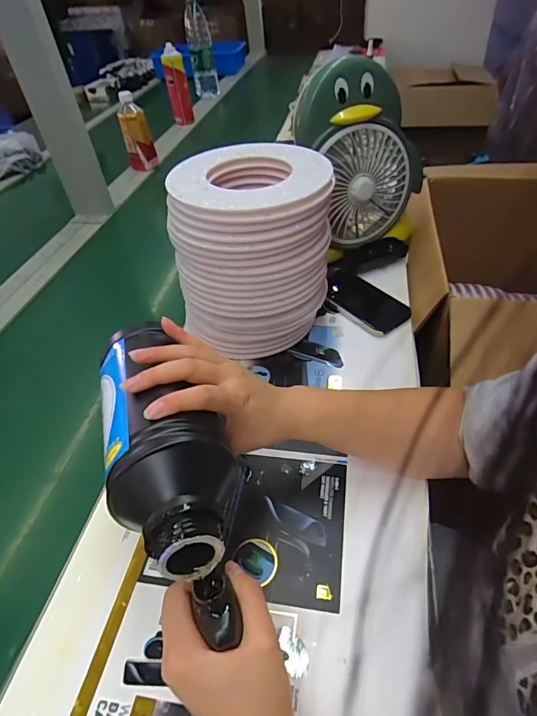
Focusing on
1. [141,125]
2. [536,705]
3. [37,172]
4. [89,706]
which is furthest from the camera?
[37,172]

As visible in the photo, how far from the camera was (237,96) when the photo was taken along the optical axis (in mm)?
1816

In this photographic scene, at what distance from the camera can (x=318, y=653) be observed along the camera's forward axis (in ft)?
1.16

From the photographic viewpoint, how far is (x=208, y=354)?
1.179 feet

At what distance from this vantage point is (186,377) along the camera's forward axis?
1.078ft

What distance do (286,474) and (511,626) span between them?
0.23m

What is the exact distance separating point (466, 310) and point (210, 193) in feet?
1.17

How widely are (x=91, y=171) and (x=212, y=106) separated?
991 millimetres

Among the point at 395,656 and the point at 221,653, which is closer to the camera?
the point at 221,653

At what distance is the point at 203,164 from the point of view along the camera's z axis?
53.7 cm

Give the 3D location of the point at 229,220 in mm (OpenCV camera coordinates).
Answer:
(-41, -145, 442)

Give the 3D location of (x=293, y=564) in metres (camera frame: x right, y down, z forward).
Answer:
(0.024, 0.192, 0.403)

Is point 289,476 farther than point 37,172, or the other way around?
point 37,172

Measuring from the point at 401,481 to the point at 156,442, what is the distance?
11.07 inches

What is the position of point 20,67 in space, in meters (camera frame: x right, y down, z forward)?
(-0.448, -0.528, 0.766)

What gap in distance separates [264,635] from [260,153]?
507 millimetres

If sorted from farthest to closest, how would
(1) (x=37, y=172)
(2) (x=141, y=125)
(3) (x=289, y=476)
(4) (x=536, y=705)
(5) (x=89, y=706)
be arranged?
(1) (x=37, y=172) → (2) (x=141, y=125) → (3) (x=289, y=476) → (5) (x=89, y=706) → (4) (x=536, y=705)

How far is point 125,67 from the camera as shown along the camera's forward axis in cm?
204.1

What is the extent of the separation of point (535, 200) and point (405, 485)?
0.71 meters

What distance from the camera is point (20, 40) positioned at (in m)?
0.74

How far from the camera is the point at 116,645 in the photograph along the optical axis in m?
0.37

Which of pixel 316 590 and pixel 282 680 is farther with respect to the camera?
pixel 316 590

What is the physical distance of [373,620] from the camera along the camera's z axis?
0.37m
